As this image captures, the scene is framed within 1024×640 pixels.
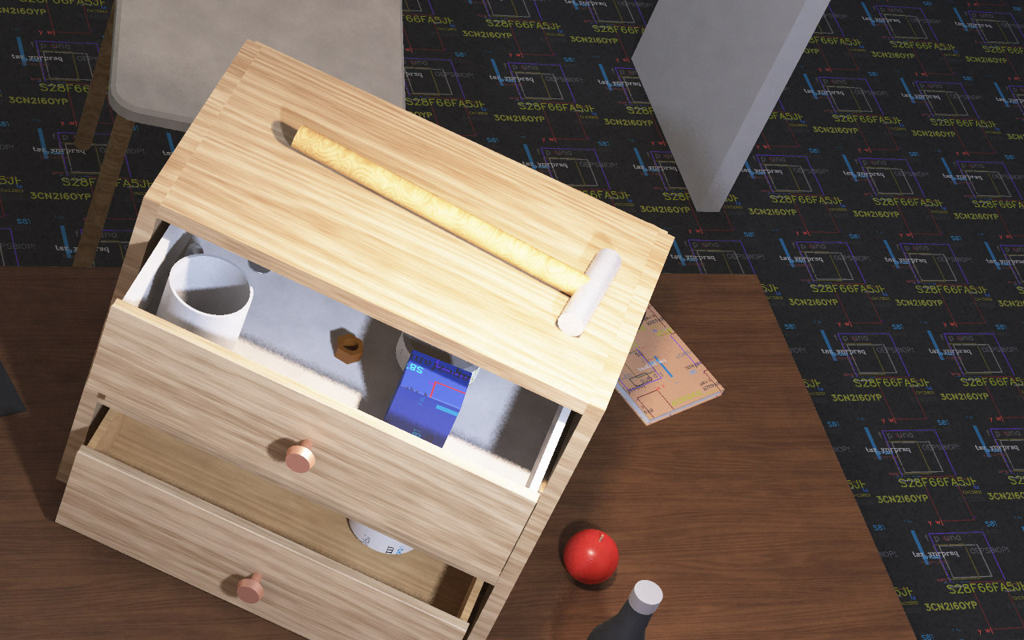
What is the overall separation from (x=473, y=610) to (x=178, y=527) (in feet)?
1.127

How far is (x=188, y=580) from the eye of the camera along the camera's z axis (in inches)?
107.90

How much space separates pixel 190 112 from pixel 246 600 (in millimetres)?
1298

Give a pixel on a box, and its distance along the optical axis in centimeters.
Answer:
(428,398), 253.5 centimeters

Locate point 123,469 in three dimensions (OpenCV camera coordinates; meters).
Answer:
(-0.386, 0.148, 2.668)

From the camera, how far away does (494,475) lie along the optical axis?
244.5 centimetres

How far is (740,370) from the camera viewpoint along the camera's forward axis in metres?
3.249

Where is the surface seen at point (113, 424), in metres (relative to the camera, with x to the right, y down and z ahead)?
(-0.410, 0.107, 2.762)

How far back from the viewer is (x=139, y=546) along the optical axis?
2730mm

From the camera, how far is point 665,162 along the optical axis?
15.846ft

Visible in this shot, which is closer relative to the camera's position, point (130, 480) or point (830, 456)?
point (130, 480)

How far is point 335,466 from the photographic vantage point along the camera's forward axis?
8.158ft

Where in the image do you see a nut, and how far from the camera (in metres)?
[350,344], 2.651 metres

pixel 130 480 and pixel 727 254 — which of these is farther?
pixel 727 254

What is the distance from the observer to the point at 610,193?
4726 millimetres

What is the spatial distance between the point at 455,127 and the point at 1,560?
212.4 centimetres

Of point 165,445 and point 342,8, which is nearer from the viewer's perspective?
point 165,445

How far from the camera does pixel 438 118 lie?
4.716 m

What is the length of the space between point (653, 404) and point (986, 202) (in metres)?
2.065
